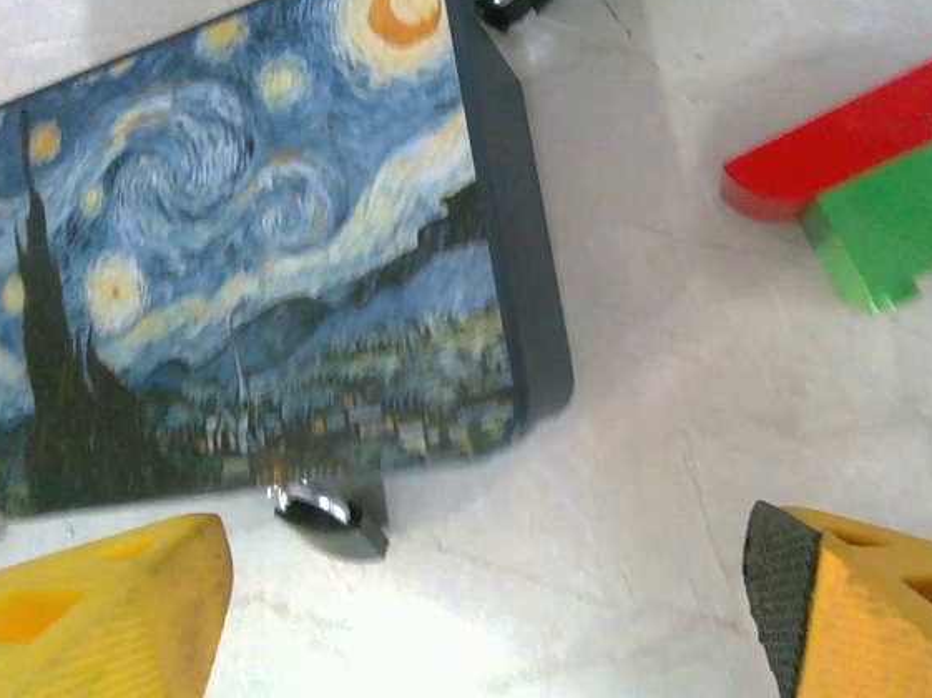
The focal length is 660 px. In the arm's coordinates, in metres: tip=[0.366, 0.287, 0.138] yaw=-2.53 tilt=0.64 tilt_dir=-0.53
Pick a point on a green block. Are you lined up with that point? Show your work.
Green block: at (896, 223)
Spot straight below the gripper: (600, 451)
Gap right in the picture ≈ 0.079 m
Gap up in the picture ≈ 0.062 m
Picture right, in the arm's axes = (cos(yaw), sin(yaw)) = (cos(-2.53), sin(-2.53)) = (-0.819, -0.574)
Picture up, in the arm's axes = (-sin(yaw), cos(yaw)) = (0.574, -0.819)
Move = gap right × picture right + gap up × picture up = 0.079 × (-0.819, -0.574) + 0.062 × (0.574, -0.819) = (-0.029, -0.096) m
Goal = tip + move = (0.366, 0.287) + (-0.029, -0.096) = (0.337, 0.191) m
Distance to move = √((-0.029)² + (-0.096)²) = 0.100 m
Lined up (within 0.02 m)? 0.100 ≥ 0.02, so no
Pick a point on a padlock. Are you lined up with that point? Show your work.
Padlock: at (329, 507)
Spot straight below the gripper: (600, 451)
Gap right in the picture ≈ -0.079 m
Gap up in the picture ≈ -0.015 m
Picture right, in the arm's axes = (cos(yaw), sin(yaw)) = (cos(-2.53), sin(-2.53)) = (-0.819, -0.574)
Picture up, in the arm's axes = (-sin(yaw), cos(yaw)) = (0.574, -0.819)
Move = gap right × picture right + gap up × picture up = -0.079 × (-0.819, -0.574) + (-0.015) × (0.574, -0.819) = (0.056, 0.058) m
Goal = tip + move = (0.366, 0.287) + (0.056, 0.058) = (0.422, 0.345) m
Distance to move = √(0.056² + 0.058²) = 0.081 m
Lined up (within 0.02 m)? 0.081 ≥ 0.02, so no
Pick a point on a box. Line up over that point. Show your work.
Box: at (256, 233)
Spot straight below the gripper: (600, 451)
Gap right in the picture ≈ -0.077 m
Gap up in the picture ≈ 0.061 m
Picture right, in the arm's axes = (cos(yaw), sin(yaw)) = (cos(-2.53), sin(-2.53)) = (-0.819, -0.574)
Picture up, in the arm's axes = (-sin(yaw), cos(yaw)) = (0.574, -0.819)
Move = gap right × picture right + gap up × picture up = -0.077 × (-0.819, -0.574) + 0.061 × (0.574, -0.819) = (0.098, -0.006) m
Goal = tip + move = (0.366, 0.287) + (0.098, -0.006) = (0.464, 0.281) m
Distance to move = √(0.098² + (-0.006)²) = 0.098 m
Lined up to begin with (within 0.02 m)? 0.098 ≥ 0.02, so no
